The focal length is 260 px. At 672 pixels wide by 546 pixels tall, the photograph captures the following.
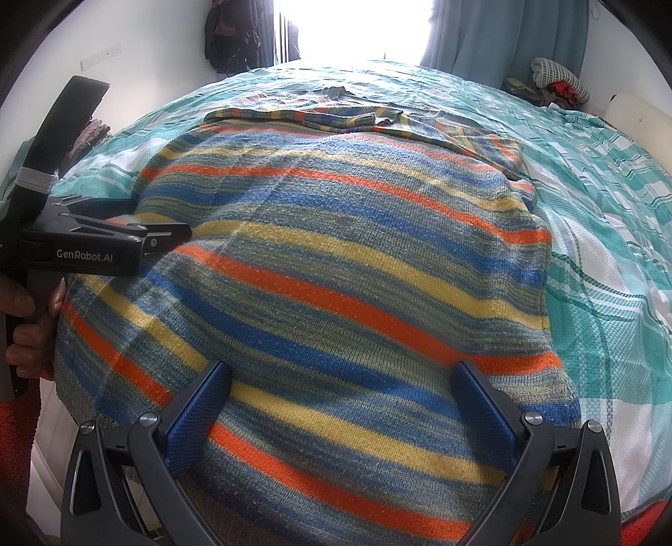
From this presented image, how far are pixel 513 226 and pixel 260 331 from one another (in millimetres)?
153

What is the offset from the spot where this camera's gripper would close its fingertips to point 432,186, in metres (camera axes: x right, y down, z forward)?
(0.059, -0.102, 0.020)

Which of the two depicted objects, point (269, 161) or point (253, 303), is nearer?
point (253, 303)

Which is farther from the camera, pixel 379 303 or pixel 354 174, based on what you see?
pixel 354 174

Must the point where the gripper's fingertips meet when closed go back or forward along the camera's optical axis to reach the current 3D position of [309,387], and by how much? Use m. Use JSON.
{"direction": "back", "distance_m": 0.036}

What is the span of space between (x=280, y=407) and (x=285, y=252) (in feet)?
0.225

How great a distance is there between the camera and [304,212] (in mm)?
129

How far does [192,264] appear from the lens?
4.64 inches

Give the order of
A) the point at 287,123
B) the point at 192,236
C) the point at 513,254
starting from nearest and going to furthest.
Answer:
the point at 513,254 < the point at 192,236 < the point at 287,123

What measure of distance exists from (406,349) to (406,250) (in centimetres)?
4.6

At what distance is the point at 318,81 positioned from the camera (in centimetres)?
40.7

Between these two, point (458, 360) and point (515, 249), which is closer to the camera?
point (458, 360)

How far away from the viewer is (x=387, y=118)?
23.3 centimetres

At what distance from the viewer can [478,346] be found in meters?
0.104

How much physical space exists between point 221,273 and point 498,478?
148 mm

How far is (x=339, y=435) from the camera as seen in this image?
0.265 feet

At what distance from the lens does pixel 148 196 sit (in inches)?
6.62

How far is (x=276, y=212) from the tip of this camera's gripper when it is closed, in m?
0.085

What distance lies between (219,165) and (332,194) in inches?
4.12

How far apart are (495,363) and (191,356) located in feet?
0.444

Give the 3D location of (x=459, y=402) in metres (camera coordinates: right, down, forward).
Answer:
(0.050, 0.047, 0.091)

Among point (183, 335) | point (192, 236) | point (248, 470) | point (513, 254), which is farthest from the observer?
point (192, 236)

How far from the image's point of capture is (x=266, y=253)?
11.9cm

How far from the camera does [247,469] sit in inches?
2.80

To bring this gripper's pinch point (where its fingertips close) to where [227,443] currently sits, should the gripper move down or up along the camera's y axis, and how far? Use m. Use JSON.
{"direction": "down", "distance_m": 0.021}

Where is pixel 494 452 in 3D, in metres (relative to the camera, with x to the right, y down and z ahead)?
(0.054, 0.057, 0.064)

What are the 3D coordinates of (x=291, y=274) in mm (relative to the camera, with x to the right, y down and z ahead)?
(-21, -6, 114)
